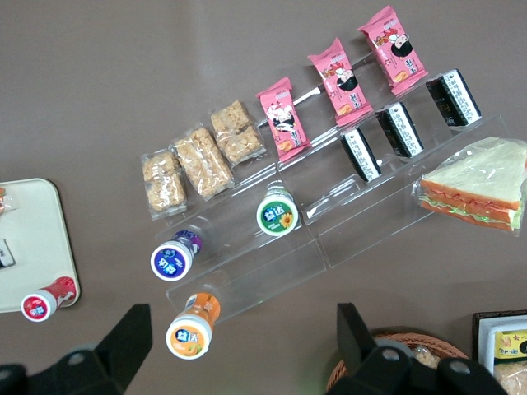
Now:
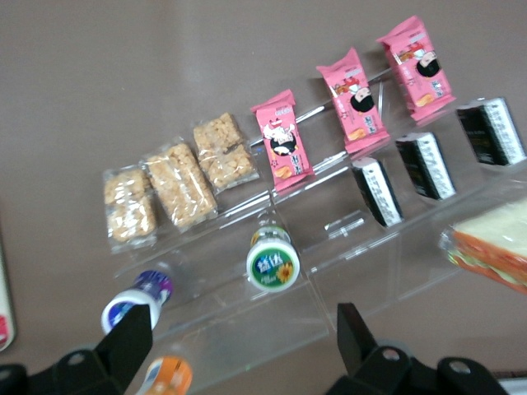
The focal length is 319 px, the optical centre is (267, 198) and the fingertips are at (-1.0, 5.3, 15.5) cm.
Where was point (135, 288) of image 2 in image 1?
[172, 240]
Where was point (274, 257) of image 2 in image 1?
[277, 208]
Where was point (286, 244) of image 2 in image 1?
[286, 197]
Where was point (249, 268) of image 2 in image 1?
[259, 218]
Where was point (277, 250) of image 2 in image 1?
[279, 202]
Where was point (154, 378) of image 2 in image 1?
[192, 305]
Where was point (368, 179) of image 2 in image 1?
[350, 144]
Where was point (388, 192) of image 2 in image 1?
[367, 153]
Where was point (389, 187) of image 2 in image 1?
[367, 149]
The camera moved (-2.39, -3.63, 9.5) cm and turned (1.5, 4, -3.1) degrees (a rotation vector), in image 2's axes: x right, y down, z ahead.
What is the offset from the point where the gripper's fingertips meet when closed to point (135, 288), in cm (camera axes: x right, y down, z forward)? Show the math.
In image 1: (172, 240)
Lens distortion: small
Without the rotation = (172, 240) rotated by (-1.5, -4, 3.1) degrees = (144, 244)
Shift in y = 244 − 288 = -44 px
Pixels from centre = 244 − 198 = 46 px
Depth = (focal length × move down − pixels from centre × move ahead) ÷ shift = (319 × (-3.63) − 46 × 9.5) ÷ (-44) = (-1157.97 − 437) ÷ (-44) = -1594.97 ÷ (-44) = 36.2 cm
Right of the camera ≈ -15.1 cm
Down from the camera ≈ 10.3 cm
Offset = (right, down, depth) − fingertips = (-15.1, 10.3, 36.2) − (-1.0, 5.3, 15.5) = (-14.1, 5.0, 20.7) cm
Would closing now pinch that exact spot? no
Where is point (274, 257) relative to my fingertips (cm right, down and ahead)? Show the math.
In image 1: (277, 208)
Lens distortion: small
Without the rotation = (277, 208) rotated by (-1.5, -4, 3.1) degrees = (254, 216)
Shift in y = 216 − 257 = -41 px
Pixels from centre = 216 − 198 = 18 px
Depth = (focal length × move down − pixels from centre × move ahead) ÷ shift = (319 × (-3.63) − 18 × 9.5) ÷ (-41) = (-1157.97 − 171) ÷ (-41) = -1328.97 ÷ (-41) = 32.4 cm
Right of the camera = (x − centre x) × depth ÷ focal length = (274 − 267) × 32.4 ÷ 319 = 0.7 cm
Down from the camera = (y − centre y) × depth ÷ focal length = (257 − 198) × 32.4 ÷ 319 = 6.0 cm
Offset = (right, down, depth) − fingertips = (0.7, 6.0, 32.4) − (-1.0, 5.3, 15.5) = (1.7, 0.7, 16.9) cm
Would closing now pinch that exact spot? no
